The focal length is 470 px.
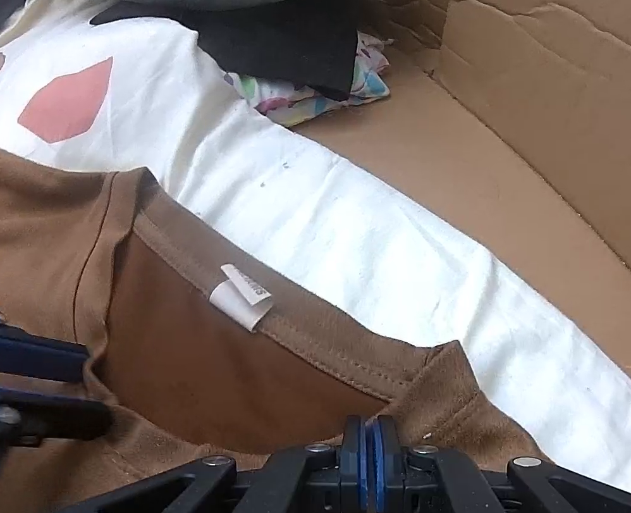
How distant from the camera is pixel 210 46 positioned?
302mm

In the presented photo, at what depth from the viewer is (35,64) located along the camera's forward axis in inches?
11.69

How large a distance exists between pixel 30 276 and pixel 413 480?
0.212 metres

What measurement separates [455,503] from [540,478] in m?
0.020

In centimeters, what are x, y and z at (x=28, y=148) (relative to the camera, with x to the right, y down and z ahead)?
(-18.7, -7.5, 25.9)

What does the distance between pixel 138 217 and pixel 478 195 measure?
19.1 cm

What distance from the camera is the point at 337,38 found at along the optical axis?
33.7cm

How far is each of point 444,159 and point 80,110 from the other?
0.237 meters

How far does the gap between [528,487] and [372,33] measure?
41.6cm

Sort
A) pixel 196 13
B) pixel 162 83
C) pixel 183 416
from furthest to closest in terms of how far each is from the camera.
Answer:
pixel 196 13
pixel 162 83
pixel 183 416

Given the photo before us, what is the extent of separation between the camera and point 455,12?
0.316 metres

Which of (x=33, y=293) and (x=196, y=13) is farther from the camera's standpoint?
(x=196, y=13)

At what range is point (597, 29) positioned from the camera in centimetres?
20.0

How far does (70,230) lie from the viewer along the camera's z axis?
0.749ft

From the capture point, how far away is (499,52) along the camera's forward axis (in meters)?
0.285

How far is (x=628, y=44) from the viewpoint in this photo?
0.605 feet

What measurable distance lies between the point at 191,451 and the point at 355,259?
0.108 meters

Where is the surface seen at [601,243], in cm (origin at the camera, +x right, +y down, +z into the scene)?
(16.5, -1.2, 23.8)

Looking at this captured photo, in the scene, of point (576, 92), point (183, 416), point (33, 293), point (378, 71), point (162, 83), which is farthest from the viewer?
point (378, 71)

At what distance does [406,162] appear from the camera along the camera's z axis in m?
0.293

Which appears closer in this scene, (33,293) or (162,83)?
(33,293)

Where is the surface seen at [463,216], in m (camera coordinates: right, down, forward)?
(0.082, -0.024, 0.255)
